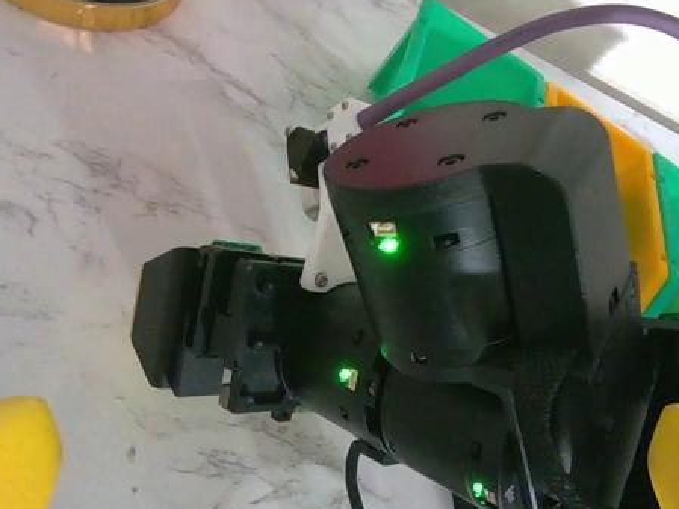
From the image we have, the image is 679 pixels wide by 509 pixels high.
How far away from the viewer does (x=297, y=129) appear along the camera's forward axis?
0.859 ft

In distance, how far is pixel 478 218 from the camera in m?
0.135

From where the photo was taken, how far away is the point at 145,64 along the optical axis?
0.394 meters

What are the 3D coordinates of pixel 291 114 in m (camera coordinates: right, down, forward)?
(-0.035, -0.104, 0.436)

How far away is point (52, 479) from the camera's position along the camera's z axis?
9.7 cm

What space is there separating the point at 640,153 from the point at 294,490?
1.309ft

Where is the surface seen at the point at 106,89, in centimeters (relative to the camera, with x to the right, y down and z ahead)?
(-14.6, -10.3, 37.0)

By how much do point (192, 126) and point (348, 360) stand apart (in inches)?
9.38

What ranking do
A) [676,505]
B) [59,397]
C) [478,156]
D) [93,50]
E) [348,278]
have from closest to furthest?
[676,505] → [478,156] → [348,278] → [59,397] → [93,50]

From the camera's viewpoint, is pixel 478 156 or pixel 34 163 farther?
pixel 34 163

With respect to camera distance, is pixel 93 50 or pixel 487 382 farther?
pixel 93 50

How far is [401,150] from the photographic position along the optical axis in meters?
0.152

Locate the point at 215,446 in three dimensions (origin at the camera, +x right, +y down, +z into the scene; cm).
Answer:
(-6.3, 9.7, 30.1)

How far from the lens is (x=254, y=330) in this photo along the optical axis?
8.99 inches

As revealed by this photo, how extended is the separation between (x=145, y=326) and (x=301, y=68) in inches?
10.97

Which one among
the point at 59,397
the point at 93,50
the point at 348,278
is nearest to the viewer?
the point at 348,278

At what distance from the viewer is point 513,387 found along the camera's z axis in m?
0.146

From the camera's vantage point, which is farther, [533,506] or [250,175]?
[250,175]

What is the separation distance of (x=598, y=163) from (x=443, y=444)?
9.0 centimetres

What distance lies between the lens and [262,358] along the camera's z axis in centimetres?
23.3

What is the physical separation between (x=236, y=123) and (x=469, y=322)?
0.979 ft

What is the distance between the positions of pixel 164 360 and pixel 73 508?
0.083m

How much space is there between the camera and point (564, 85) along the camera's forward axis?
658mm
